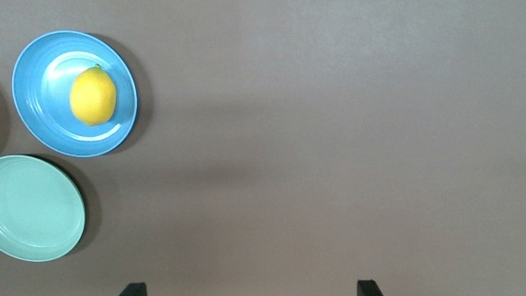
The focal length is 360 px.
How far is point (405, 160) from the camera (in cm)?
59.6
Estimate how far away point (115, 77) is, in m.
0.572
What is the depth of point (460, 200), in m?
0.609
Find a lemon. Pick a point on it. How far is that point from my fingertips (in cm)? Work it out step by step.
Where the fingertips would meet: at (253, 286), depth ≈ 16.4 cm
Lemon: at (94, 88), depth ≈ 51.7 cm
Forward = object depth - fingertip depth = 51.7 - 16.4 = 35.3 cm
Right of the fingertips ≈ -25.7 cm
Down from the fingertips ≈ -15.9 cm
Straight-line distance = √(forward² + right² + down²) = √(35.3² + (-25.7)² + (-15.9)²) = 46.5 cm
